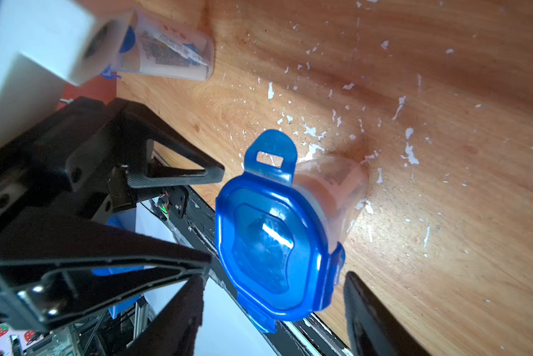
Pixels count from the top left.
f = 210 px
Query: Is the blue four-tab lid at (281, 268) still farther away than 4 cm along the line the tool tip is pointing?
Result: Nope.
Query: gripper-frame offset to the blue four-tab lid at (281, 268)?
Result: 0.4 cm right, 2.1 cm down, 2.5 cm forward.
